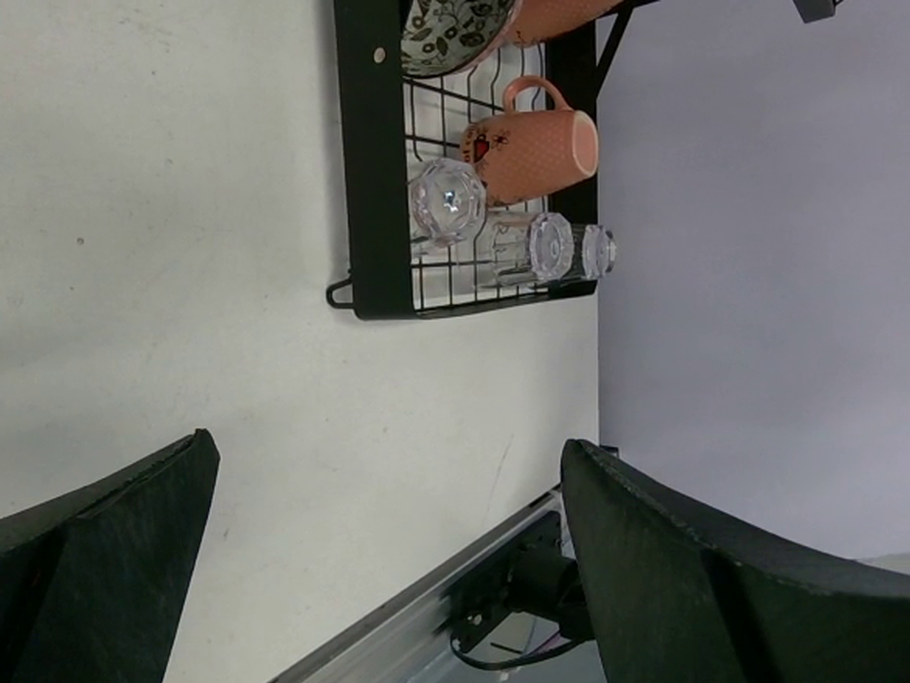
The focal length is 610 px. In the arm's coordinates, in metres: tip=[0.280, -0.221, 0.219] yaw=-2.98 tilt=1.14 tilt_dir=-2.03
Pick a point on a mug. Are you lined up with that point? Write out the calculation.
Mug: at (525, 154)
Going straight down, the gripper lands at: (48, 399)
Gap right in the picture ≈ 0.282 m
Gap up in the picture ≈ 0.165 m
Picture right, in the arm's axes = (cos(yaw), sin(yaw)) = (cos(-2.98), sin(-2.98)) = (-0.987, -0.161)
Picture up, in the arm's axes = (-sin(yaw), cos(yaw)) = (0.161, -0.987)
Move = gap right · picture right + gap up · picture up = 0.282 · (-0.987, -0.161) + 0.165 · (0.161, -0.987) = (-0.252, -0.208) m
Goal = tip + move = (0.280, -0.221) + (-0.252, -0.208) = (0.028, -0.429) m
Length of the move = √((-0.252)² + (-0.208)²) = 0.327 m
Lined up (within 0.02 m)? 0.327 ≥ 0.02, so no
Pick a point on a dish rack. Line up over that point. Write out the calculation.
Dish rack: at (401, 123)
Going straight down, the gripper lands at: (48, 399)
Gap right in the picture ≈ 0.155 m
Gap up in the picture ≈ 0.152 m
Picture right, in the arm's axes = (cos(yaw), sin(yaw)) = (cos(-2.98), sin(-2.98)) = (-0.987, -0.161)
Picture up, in the arm's axes = (-sin(yaw), cos(yaw)) = (0.161, -0.987)
Move = gap right · picture right + gap up · picture up = 0.155 · (-0.987, -0.161) + 0.152 · (0.161, -0.987) = (-0.129, -0.175) m
Goal = tip + move = (0.280, -0.221) + (-0.129, -0.175) = (0.151, -0.396) m
Length of the move = √((-0.129)² + (-0.175)²) = 0.217 m
Lined up already (within 0.02 m)? 0.217 ≥ 0.02, so no
